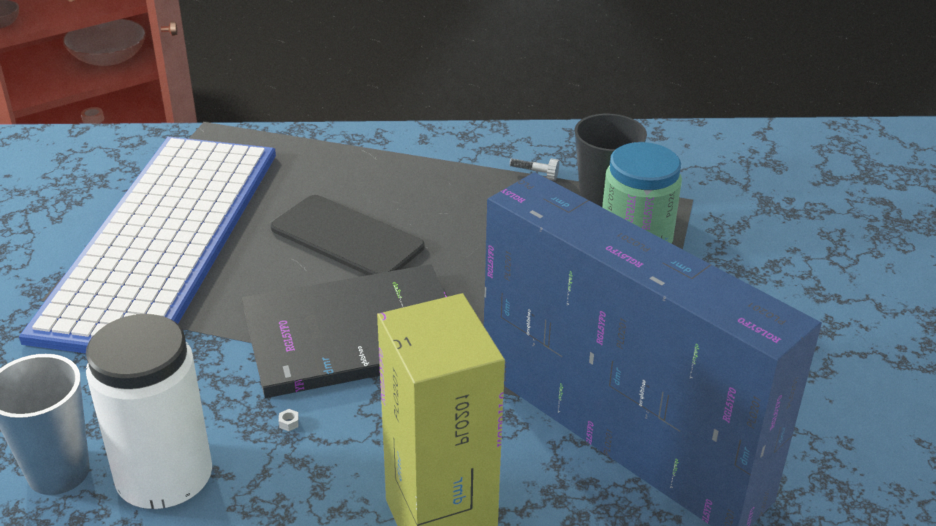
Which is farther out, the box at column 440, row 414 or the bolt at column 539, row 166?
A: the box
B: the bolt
B
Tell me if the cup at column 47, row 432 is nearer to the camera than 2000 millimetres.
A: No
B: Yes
B
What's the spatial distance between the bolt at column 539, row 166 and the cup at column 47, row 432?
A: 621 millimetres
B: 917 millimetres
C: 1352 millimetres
A
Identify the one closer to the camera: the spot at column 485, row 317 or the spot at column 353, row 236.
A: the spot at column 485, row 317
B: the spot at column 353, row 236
A
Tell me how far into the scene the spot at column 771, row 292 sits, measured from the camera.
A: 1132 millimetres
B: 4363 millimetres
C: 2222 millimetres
A
